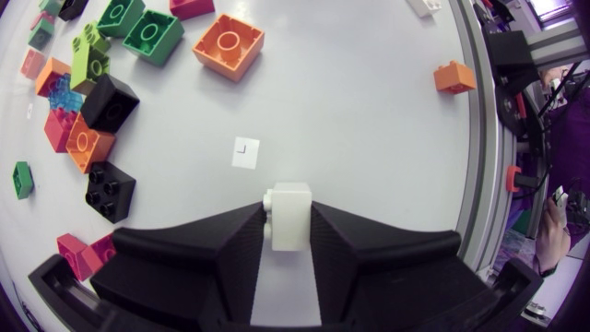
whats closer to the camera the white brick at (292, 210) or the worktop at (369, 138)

the white brick

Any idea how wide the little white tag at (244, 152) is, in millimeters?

15 millimeters

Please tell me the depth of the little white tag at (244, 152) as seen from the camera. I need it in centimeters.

12.8 centimeters

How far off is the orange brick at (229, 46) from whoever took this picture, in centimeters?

11.6 centimeters

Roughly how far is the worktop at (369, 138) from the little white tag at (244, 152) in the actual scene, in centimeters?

8.6 centimeters

